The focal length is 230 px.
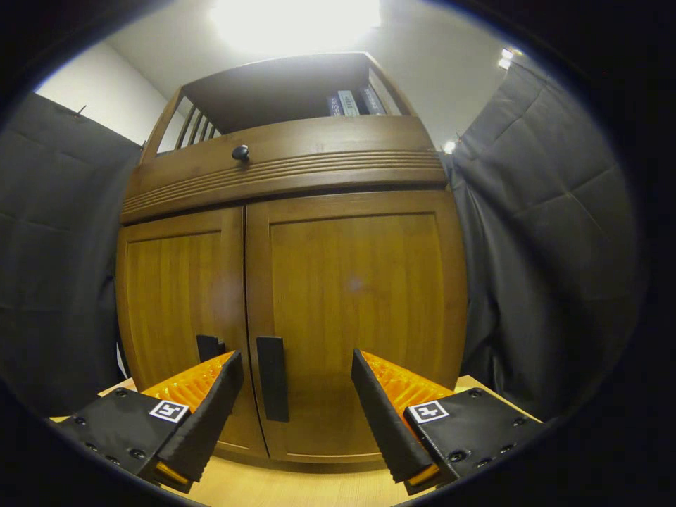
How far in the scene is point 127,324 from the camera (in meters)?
0.248

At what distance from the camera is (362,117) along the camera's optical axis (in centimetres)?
30.1

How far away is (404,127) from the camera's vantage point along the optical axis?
29.5 centimetres

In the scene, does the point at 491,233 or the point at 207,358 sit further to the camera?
the point at 491,233

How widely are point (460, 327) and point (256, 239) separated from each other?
0.285 metres

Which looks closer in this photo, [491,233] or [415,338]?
[415,338]

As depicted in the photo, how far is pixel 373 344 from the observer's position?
0.246 m

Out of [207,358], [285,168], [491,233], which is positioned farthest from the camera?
[491,233]

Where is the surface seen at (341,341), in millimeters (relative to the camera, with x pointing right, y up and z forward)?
(7, -116, 248)

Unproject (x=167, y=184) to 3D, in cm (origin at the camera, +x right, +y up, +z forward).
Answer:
(-27.5, 13.4, 28.0)

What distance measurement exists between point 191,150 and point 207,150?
3.9 cm

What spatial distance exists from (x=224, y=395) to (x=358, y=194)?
0.263 meters

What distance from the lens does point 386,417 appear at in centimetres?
7.2

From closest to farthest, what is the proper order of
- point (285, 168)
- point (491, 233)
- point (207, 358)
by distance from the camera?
point (207, 358) < point (285, 168) < point (491, 233)

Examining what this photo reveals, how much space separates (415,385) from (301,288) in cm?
18.7

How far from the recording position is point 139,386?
0.234 metres

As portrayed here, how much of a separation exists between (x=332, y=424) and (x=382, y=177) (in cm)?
38.5

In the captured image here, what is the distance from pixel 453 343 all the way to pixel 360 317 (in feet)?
0.422

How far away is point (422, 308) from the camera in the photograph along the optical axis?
0.248 m

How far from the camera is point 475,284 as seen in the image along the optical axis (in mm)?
974

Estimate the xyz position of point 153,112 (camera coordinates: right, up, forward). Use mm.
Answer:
(-1321, 1270, 951)

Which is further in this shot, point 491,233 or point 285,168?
point 491,233

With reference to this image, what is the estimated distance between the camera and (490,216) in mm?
901
